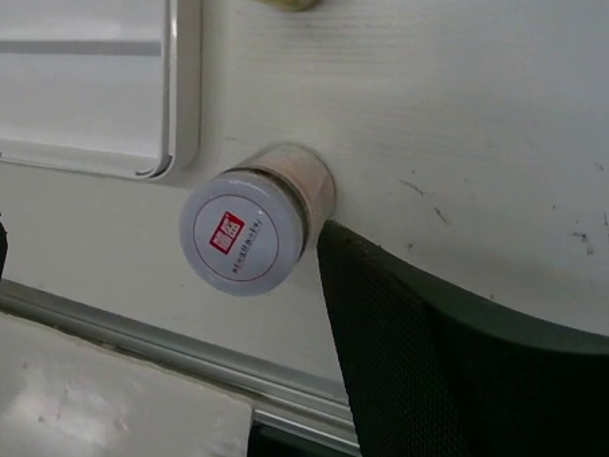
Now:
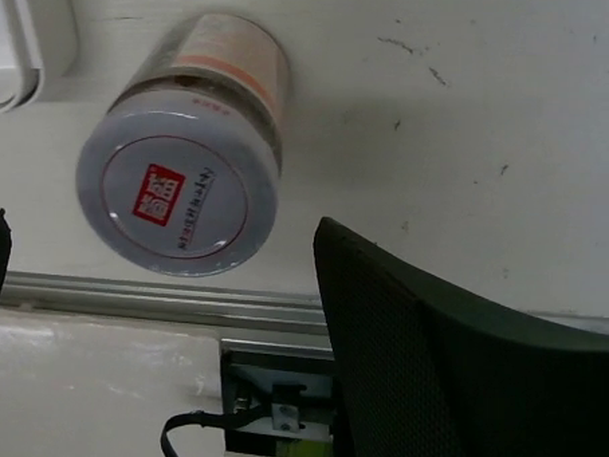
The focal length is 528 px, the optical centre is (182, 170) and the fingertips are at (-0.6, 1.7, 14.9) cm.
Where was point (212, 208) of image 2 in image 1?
[257, 248]
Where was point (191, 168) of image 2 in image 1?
[249, 218]
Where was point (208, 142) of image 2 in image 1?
[263, 205]
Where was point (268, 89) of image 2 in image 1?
[310, 190]
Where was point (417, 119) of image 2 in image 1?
[425, 245]
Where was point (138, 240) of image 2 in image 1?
[209, 262]
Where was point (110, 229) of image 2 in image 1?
[194, 252]
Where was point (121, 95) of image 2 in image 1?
[218, 175]
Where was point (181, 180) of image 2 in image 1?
[242, 225]
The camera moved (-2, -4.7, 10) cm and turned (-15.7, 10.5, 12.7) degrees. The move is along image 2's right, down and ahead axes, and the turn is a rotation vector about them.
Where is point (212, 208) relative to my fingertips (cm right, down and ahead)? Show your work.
Same point in image 1: (257, 248)
Lens distortion: small
Without the rotation = (257, 248) rotated by (15.7, -10.5, -12.7) degrees = (159, 96)
Shift in y = 96 − 208 = -112 px
Pixels from centre = 96 − 170 = -74 px
Depth = (focal length × move down − pixels from centre × move ahead) ÷ shift = (528 × (-4.7) − (-74) × 10) ÷ (-112) = (-2481.6 − (-740)) ÷ (-112) = -1741.6 ÷ (-112) = 15.5 cm
Right of the camera = (x − centre x) × depth ÷ focal length = (212 − 182) × 15.5 ÷ 528 = 0.9 cm
Down from the camera = (y − centre y) × depth ÷ focal length = (208 − 170) × 15.5 ÷ 528 = 1.1 cm
Offset = (right, down, depth) − fingertips = (0.9, 1.1, 15.5) − (-0.6, 1.7, 14.9) = (1.5, -0.6, 0.6) cm
Between the fingers? maybe
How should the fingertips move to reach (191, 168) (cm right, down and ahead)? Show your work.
Same point in image 1: (249, 218)
Lens distortion: small
Without the rotation = (249, 218) rotated by (15.7, -10.5, -12.7) degrees = (145, 68)
Shift in y = 68 − 168 = -100 px
Pixels from centre = 68 − 170 = -102 px
Depth = (focal length × move down − pixels from centre × move ahead) ÷ shift = (528 × (-4.7) − (-102) × 10) ÷ (-100) = (-2481.6 − (-1020)) ÷ (-100) = -1461.6 ÷ (-100) = 14.6 cm
Right of the camera = (x − centre x) × depth ÷ focal length = (191 − 182) × 14.6 ÷ 528 = 0.2 cm
Down from the camera = (y − centre y) × depth ÷ focal length = (168 − 170) × 14.6 ÷ 528 = -0.1 cm
Offset = (right, down, depth) − fingertips = (0.2, -0.1, 14.6) − (-0.6, 1.7, 14.9) = (0.8, -1.8, -0.3) cm
Between the fingers? maybe
